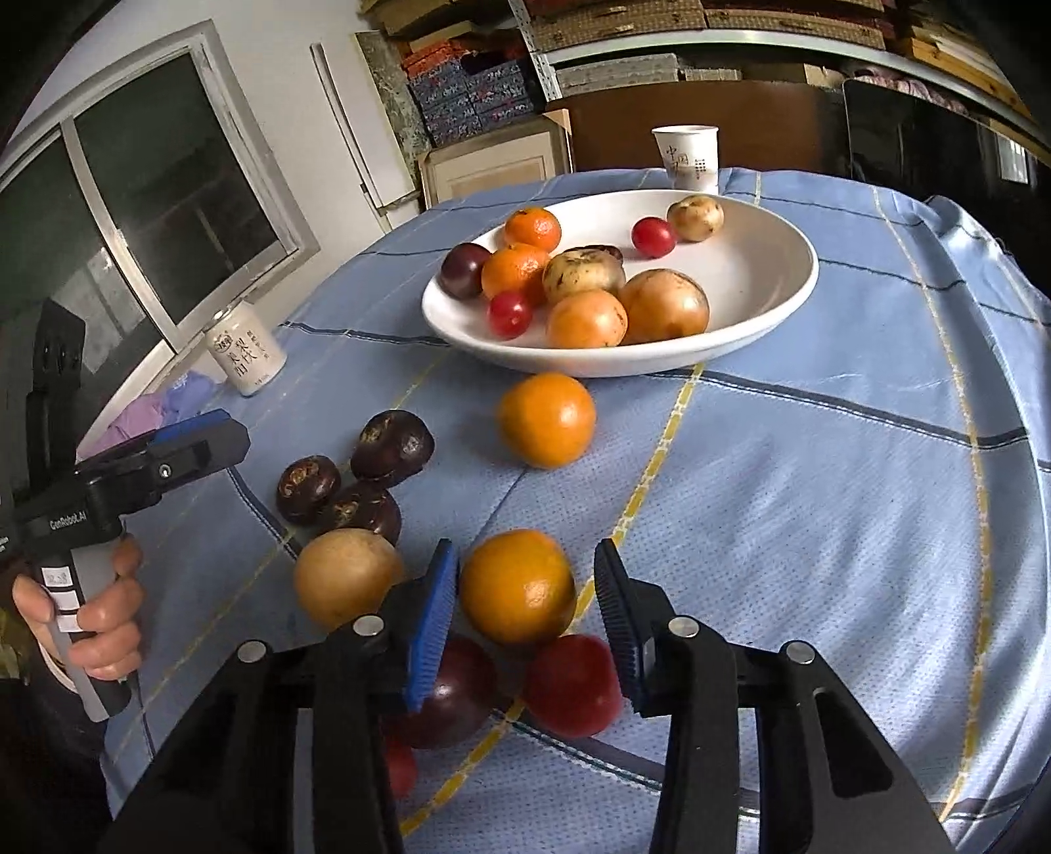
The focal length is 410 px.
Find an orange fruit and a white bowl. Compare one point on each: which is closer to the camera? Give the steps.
Orange fruit: pixel (545, 416), depth ≈ 14.9 cm
White bowl: pixel (757, 271), depth ≈ 21.5 cm
Comparison: 14.9 < 21.5
Closer: orange fruit
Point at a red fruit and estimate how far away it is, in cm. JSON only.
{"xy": [571, 695], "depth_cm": 9.0}
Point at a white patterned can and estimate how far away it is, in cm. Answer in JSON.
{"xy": [242, 345], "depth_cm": 30.6}
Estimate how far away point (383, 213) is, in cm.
131.1
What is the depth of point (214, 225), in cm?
88.9
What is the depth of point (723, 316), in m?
0.200
